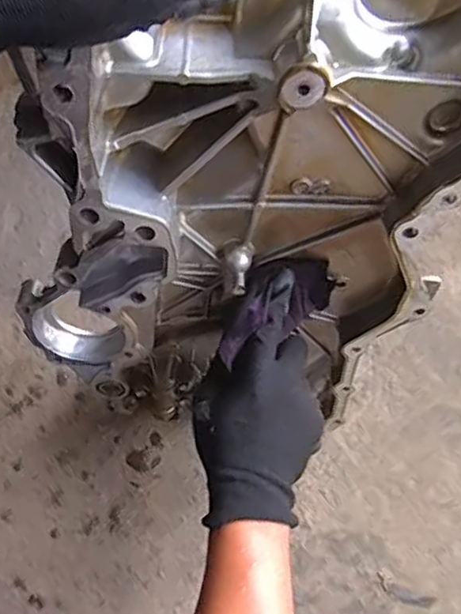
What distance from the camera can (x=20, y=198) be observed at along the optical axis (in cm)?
62.3

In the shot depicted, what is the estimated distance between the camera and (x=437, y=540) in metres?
0.556

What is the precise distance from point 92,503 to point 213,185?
1.076 ft

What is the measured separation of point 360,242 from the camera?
400 mm

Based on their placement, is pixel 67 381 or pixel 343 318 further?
pixel 67 381

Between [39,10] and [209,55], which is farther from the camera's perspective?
[209,55]

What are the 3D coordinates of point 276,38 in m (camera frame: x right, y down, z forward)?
(0.023, -0.142, 0.301)

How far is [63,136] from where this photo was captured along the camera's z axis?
29.9 centimetres

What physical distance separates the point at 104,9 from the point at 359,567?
511 millimetres

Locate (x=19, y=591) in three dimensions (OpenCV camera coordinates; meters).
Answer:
(-0.192, 0.258, 0.493)

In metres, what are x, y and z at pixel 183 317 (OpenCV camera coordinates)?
(-0.041, 0.008, 0.472)

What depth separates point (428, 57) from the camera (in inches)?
11.92

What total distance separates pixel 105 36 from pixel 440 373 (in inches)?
19.60

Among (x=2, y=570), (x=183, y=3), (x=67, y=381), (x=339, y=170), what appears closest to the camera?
(x=183, y=3)

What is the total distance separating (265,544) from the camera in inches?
14.64

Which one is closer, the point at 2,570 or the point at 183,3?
the point at 183,3

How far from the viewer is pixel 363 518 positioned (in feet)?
1.825

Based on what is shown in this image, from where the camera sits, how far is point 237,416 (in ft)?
1.328

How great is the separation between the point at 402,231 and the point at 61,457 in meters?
0.374

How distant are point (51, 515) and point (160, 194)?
1.094 feet

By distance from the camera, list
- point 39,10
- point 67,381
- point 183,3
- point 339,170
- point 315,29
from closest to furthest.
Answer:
point 39,10 < point 183,3 < point 315,29 < point 339,170 < point 67,381

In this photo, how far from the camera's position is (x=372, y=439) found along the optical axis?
0.582 meters

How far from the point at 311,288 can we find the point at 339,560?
0.916ft
